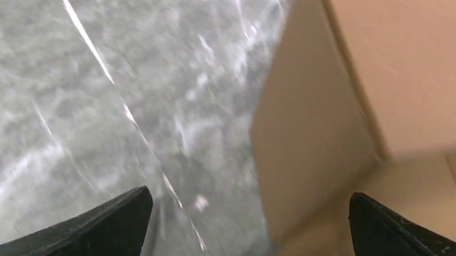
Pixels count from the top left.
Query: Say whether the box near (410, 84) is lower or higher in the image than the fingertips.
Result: higher
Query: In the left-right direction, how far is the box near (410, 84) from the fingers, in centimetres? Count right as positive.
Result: 4.1
